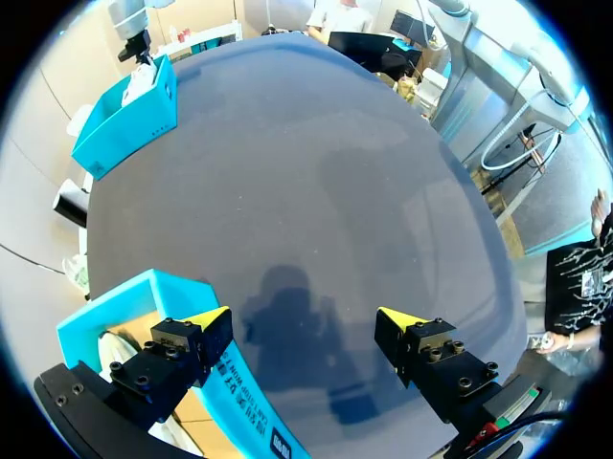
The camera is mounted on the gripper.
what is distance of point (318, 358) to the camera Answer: That's 0.256 meters.
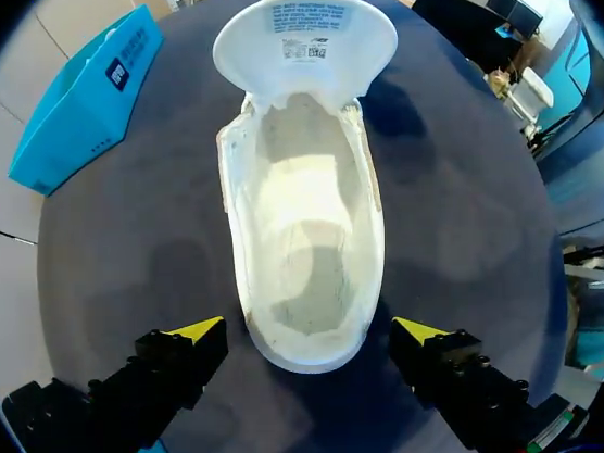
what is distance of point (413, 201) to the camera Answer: That's 0.211 meters.
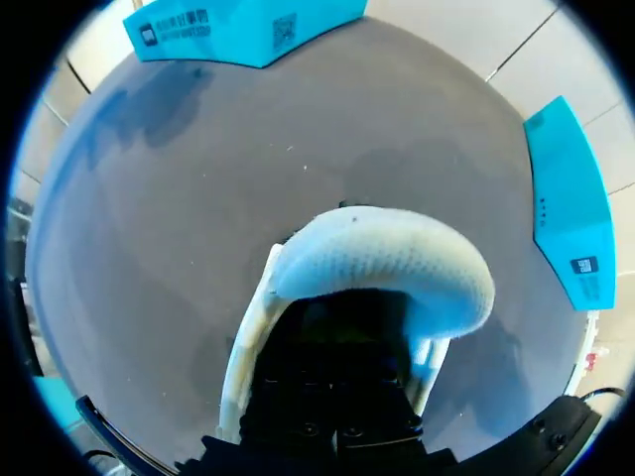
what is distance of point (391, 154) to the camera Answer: That's 0.166 meters.
